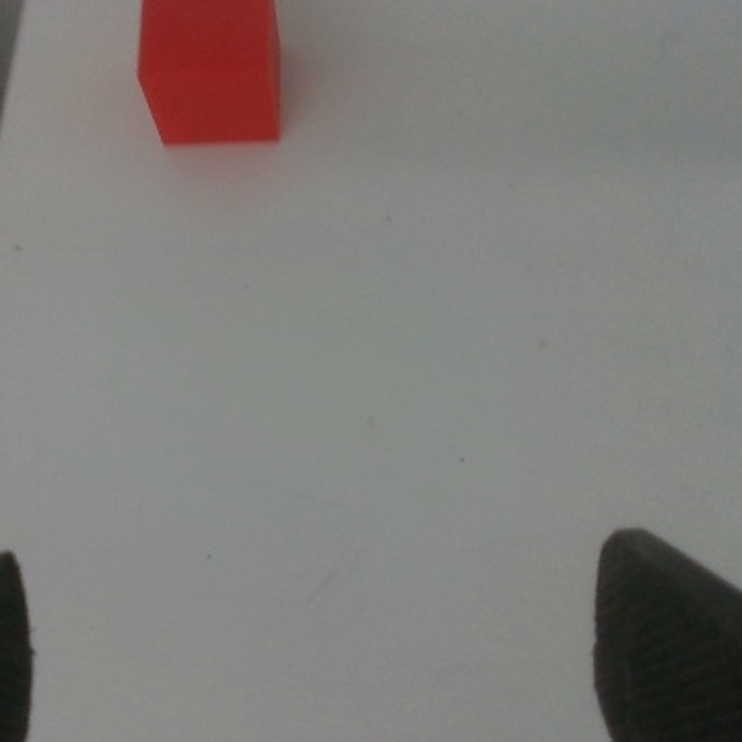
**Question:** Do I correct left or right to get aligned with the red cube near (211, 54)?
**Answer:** left

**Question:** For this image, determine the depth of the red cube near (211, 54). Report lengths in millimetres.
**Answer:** 366

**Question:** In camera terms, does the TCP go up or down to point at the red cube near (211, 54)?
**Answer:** up

